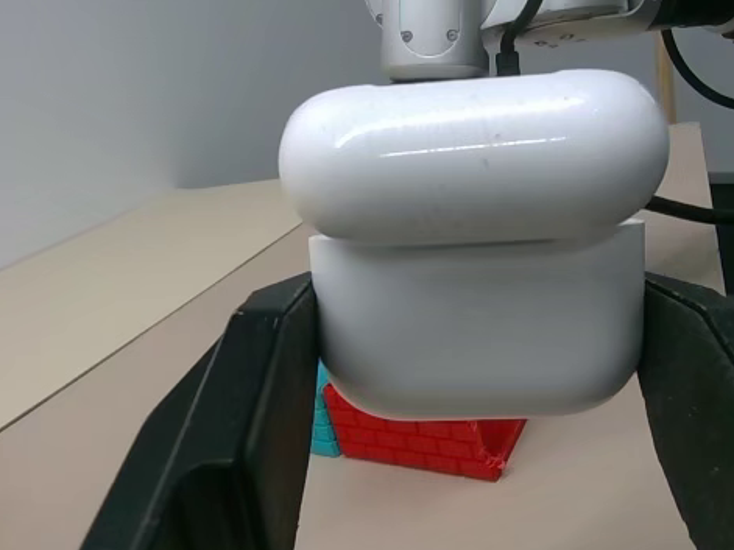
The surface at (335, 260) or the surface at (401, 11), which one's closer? The surface at (335, 260).
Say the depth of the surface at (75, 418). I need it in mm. 351 mm.
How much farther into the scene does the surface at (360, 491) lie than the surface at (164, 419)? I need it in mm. 167 mm.
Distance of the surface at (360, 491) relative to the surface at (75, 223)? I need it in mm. 714 mm.
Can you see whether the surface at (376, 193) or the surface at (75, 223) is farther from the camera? The surface at (75, 223).
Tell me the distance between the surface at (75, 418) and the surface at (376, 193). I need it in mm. 332 mm.
